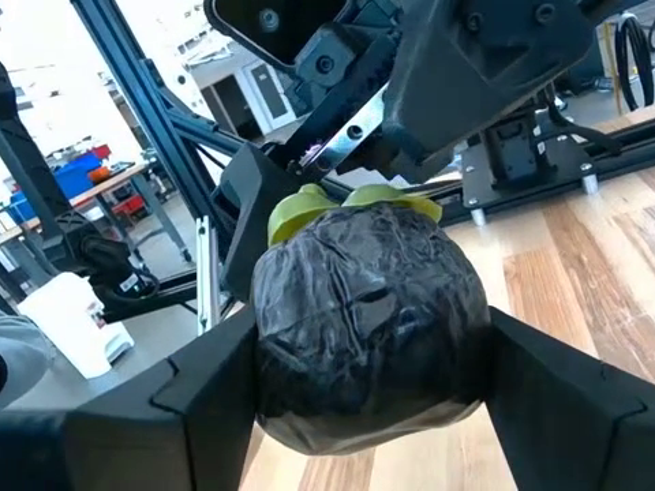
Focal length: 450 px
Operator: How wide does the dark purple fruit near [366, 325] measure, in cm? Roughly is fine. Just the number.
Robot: 4
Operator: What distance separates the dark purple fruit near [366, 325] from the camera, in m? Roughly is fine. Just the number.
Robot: 0.08
